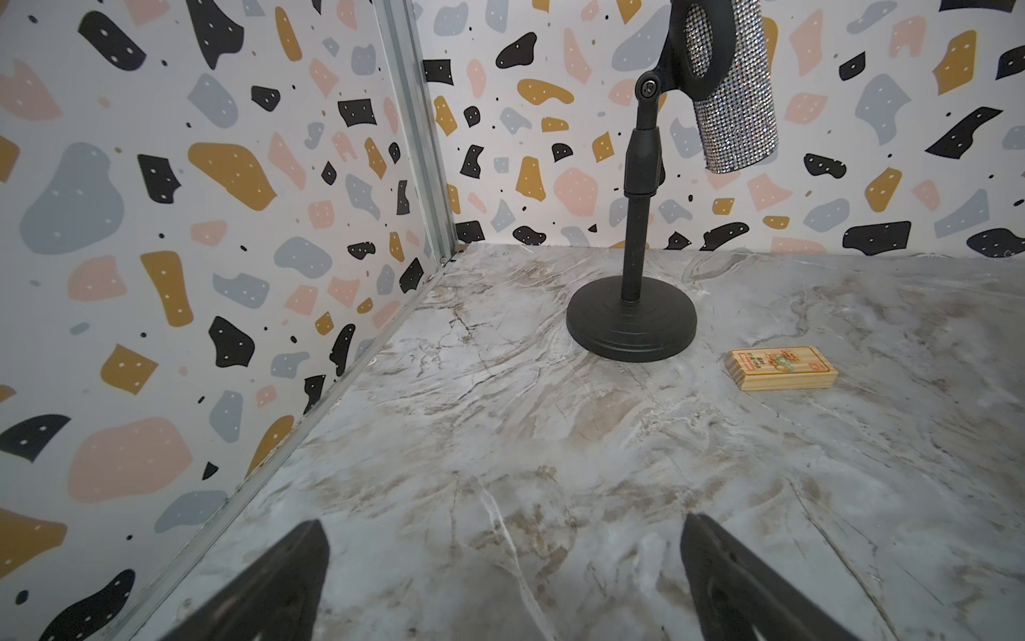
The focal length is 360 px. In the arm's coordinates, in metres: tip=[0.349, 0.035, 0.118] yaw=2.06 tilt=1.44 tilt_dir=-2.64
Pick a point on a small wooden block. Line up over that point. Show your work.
Small wooden block: at (774, 368)
Going straight down, the gripper lands: below the image
Error right in the image ≈ 0.187 m
Error up in the image ≈ 0.147 m
Image right, in the arm's axes = (cos(yaw), sin(yaw)) = (cos(2.06), sin(2.06)) = (-0.470, 0.883)
Image up, in the arm's axes = (-sin(yaw), cos(yaw)) = (-0.883, -0.470)
Move = error right × image right + error up × image up = 0.187 × (-0.470, 0.883) + 0.147 × (-0.883, -0.470) = (-0.218, 0.096) m
Target = tip + move = (0.349, 0.035) + (-0.218, 0.096) = (0.131, 0.131) m
Length of the move = √((-0.218)² + 0.096²) = 0.238 m
Lined up before moving (within 0.02 m)? 0.238 ≥ 0.02, so no
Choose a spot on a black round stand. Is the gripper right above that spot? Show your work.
Black round stand: at (646, 330)
Going straight down, the gripper lands: below the image
Error right in the image ≈ 0.113 m
Error up in the image ≈ 0.200 m
Image right, in the arm's axes = (cos(yaw), sin(yaw)) = (cos(2.06), sin(2.06)) = (-0.470, 0.883)
Image up, in the arm's axes = (-sin(yaw), cos(yaw)) = (-0.883, -0.470)
Move = error right × image right + error up × image up = 0.113 × (-0.470, 0.883) + 0.200 × (-0.883, -0.470) = (-0.230, 0.006) m
Target = tip + move = (0.349, 0.035) + (-0.230, 0.006) = (0.119, 0.041) m
Length of the move = √((-0.230)² + 0.006²) = 0.230 m
Lined up (within 0.02 m)? 0.230 ≥ 0.02, so no
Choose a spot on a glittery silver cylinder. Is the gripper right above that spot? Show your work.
Glittery silver cylinder: at (734, 116)
Going straight down, the gripper lands: below the image
Error right in the image ≈ 0.149 m
Error up in the image ≈ 0.196 m
Image right, in the arm's axes = (cos(yaw), sin(yaw)) = (cos(2.06), sin(2.06)) = (-0.470, 0.883)
Image up, in the arm's axes = (-sin(yaw), cos(yaw)) = (-0.883, -0.470)
Move = error right × image right + error up × image up = 0.149 × (-0.470, 0.883) + 0.196 × (-0.883, -0.470) = (-0.243, 0.039) m
Target = tip + move = (0.349, 0.035) + (-0.243, 0.039) = (0.106, 0.074) m
Length of the move = √((-0.243)² + 0.039²) = 0.246 m
Lined up (within 0.02 m)? 0.246 ≥ 0.02, so no
